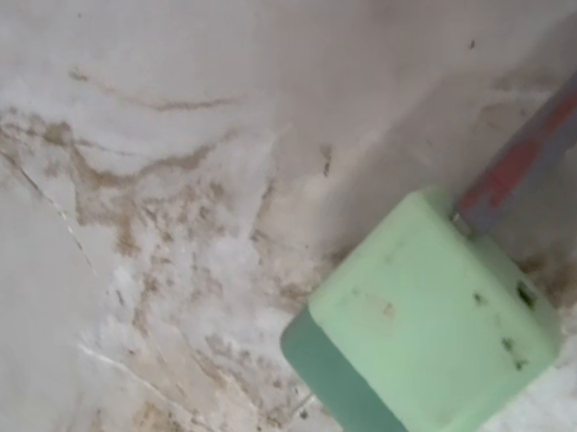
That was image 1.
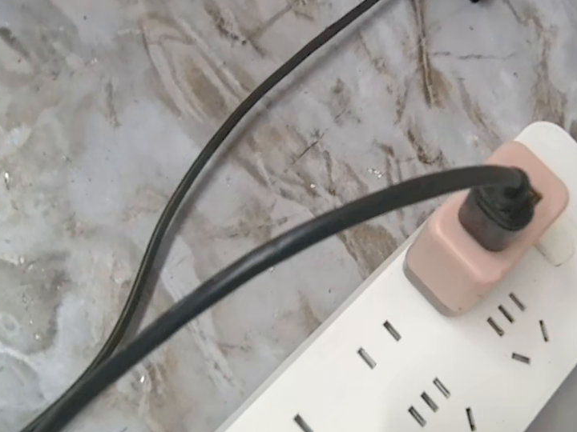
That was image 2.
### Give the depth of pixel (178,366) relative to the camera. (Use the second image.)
20.1 centimeters.

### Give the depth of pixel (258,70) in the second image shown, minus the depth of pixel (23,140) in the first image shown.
4.4 centimeters.

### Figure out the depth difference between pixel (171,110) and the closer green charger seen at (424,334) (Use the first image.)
5.9 centimeters.

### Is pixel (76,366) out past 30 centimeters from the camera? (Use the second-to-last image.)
No.

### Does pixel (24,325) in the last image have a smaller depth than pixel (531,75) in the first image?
No.

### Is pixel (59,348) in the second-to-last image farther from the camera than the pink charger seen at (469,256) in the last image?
Yes.

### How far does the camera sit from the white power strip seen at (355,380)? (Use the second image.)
17.5 centimeters.

